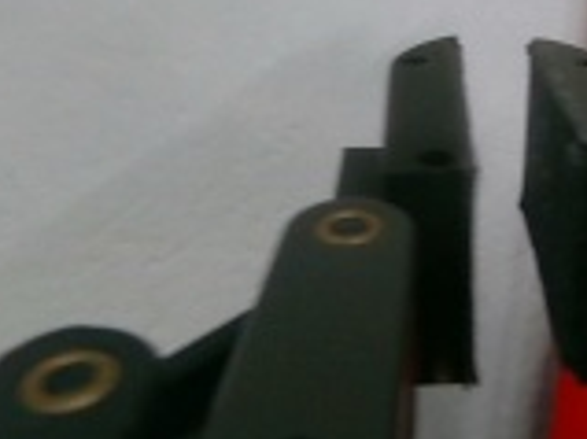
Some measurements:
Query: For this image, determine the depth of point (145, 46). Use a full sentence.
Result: Point (145, 46) appears at a camera distance of 129 mm.
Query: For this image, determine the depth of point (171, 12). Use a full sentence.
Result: Point (171, 12) appears at a camera distance of 131 mm.
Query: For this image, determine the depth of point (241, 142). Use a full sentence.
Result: Point (241, 142) appears at a camera distance of 125 mm.
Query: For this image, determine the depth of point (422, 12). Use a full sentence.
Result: Point (422, 12) appears at a camera distance of 135 mm.
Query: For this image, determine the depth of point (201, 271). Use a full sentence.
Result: Point (201, 271) appears at a camera distance of 119 mm.
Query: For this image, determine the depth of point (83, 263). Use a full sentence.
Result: Point (83, 263) appears at a camera distance of 119 mm.
